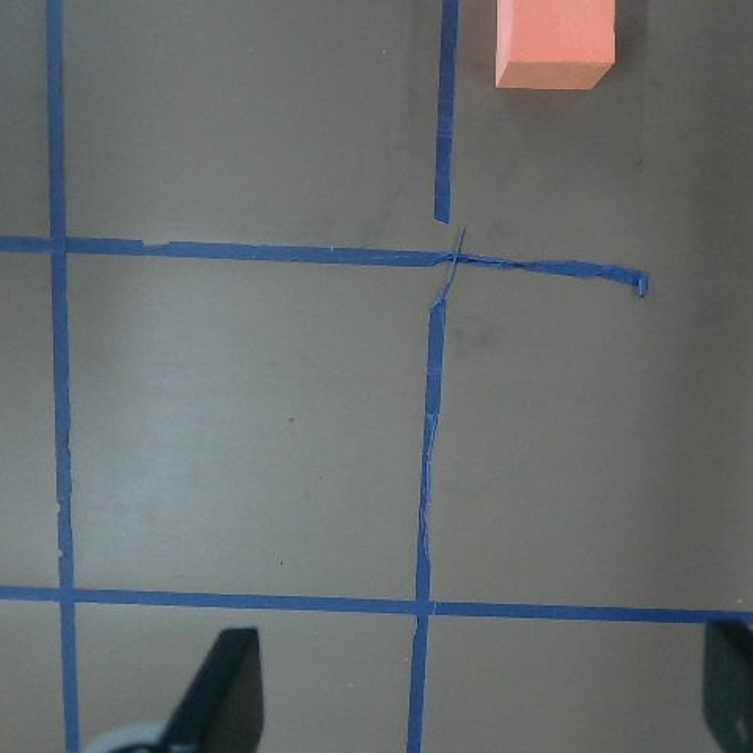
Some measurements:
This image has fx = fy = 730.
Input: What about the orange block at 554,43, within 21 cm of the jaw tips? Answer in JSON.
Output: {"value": false}
